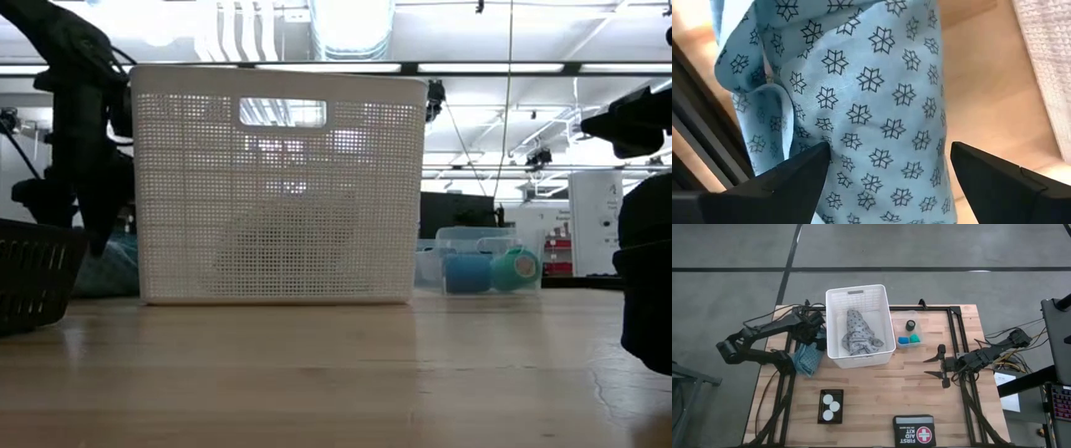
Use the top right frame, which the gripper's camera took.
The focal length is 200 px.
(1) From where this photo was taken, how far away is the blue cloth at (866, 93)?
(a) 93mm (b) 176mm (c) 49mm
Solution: a
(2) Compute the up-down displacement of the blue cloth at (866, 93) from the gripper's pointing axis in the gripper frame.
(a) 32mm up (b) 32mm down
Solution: a
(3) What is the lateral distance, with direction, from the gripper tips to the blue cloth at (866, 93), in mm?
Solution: 13mm to the left
